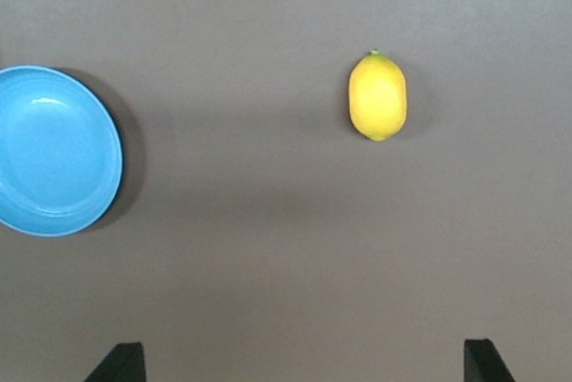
The real-world length of the lemon comes to approximately 9.0 cm.
A straight line from the lemon seen at (376,86) to the blue plate seen at (35,140) would be 40.2 cm long.
For the lemon, the width is 5.8 cm.
